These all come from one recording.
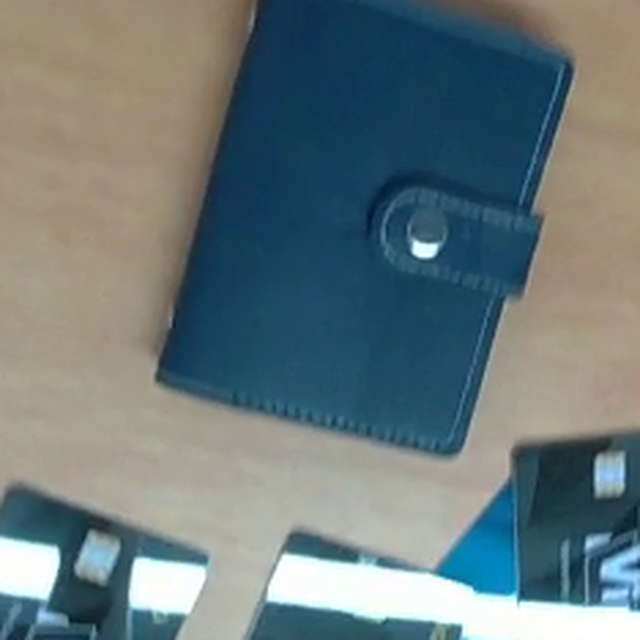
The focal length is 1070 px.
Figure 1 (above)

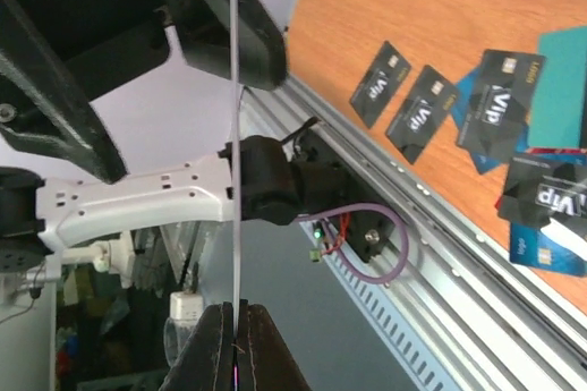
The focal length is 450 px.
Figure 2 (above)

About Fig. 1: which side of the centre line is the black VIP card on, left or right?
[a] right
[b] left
b

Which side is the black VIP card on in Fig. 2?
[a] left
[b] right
b

